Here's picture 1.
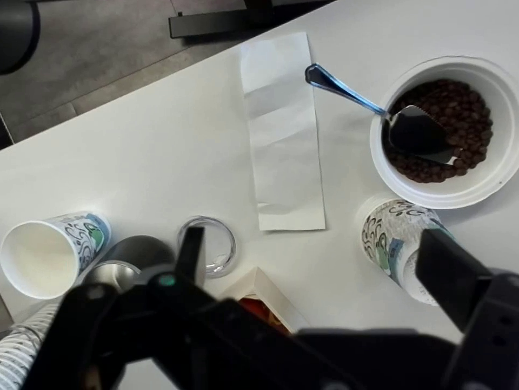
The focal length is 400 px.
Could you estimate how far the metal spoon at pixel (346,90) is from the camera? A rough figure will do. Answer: 39 centimeters or so.
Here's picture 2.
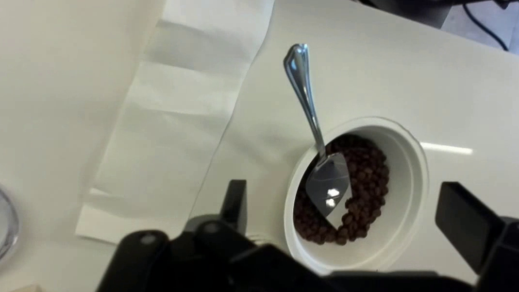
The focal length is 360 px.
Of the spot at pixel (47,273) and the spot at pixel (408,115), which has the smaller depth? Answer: The spot at pixel (47,273), by the look of it.
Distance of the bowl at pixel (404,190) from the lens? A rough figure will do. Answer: 34 centimeters from the camera.
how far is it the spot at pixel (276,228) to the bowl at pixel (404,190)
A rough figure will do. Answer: 13 centimeters
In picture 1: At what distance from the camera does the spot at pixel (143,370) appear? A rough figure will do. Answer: Maybe 55 centimeters.
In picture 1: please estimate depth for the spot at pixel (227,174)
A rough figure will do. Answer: I'd estimate 49 centimeters.
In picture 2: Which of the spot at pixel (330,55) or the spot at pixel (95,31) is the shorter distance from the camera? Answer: That would be the spot at pixel (95,31).
